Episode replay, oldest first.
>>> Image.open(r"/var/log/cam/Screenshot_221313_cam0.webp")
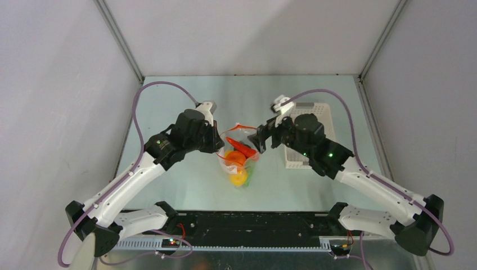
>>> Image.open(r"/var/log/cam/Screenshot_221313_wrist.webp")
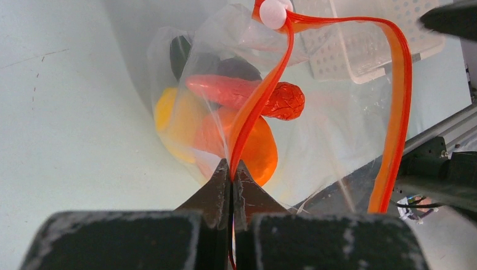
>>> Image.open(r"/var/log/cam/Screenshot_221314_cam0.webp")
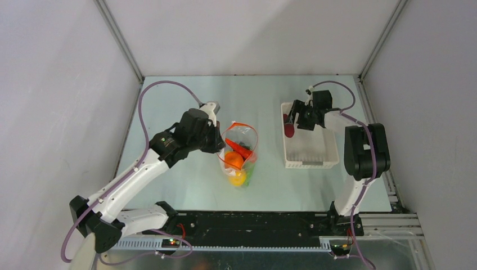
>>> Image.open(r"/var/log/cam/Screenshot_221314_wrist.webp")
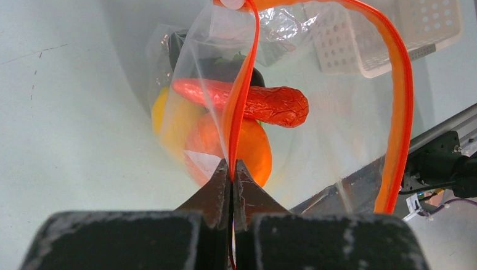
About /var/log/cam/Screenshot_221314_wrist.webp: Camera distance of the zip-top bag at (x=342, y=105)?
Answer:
It's roughly 42.7 centimetres from the lens.
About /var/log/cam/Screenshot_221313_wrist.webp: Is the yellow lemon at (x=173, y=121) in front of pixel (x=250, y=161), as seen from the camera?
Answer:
no
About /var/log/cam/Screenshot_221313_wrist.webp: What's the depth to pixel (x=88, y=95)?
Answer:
I'd say 30.6 centimetres.
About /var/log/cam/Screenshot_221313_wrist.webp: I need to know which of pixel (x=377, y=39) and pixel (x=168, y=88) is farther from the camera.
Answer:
Pixel (x=377, y=39) is the more distant one.
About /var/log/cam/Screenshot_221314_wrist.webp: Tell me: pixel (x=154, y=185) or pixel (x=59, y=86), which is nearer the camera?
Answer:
The nearer one is pixel (x=59, y=86).
